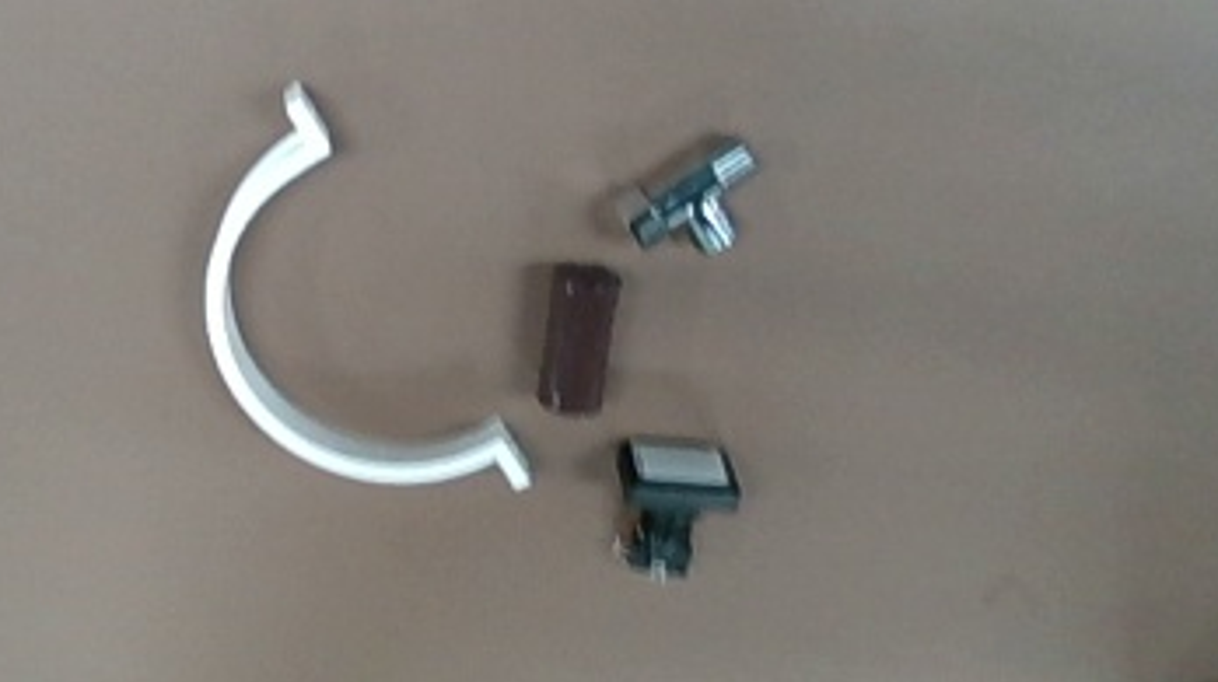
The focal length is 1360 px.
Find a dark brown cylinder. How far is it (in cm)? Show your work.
Position in the image: (579, 323)
Opposite edges: (566, 414), (589, 262)
Size in pixels = √((589 − 566)² + (414 − 262)²) = 154 px
Real size ≈ 6.7 cm
Depth = focal length × real size / size in pixels = 1360 × 6.7 / 154 = 59.2 cm
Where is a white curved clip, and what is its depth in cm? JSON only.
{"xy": [337, 452], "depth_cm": 59.6}
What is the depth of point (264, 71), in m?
0.56
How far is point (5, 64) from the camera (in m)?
0.55
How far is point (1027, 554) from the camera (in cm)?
64.7
